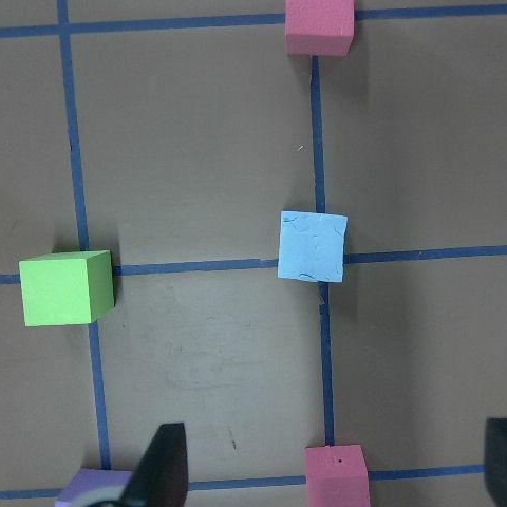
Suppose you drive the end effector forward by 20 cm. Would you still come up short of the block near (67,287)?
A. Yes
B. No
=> A.
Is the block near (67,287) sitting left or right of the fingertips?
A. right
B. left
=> B.
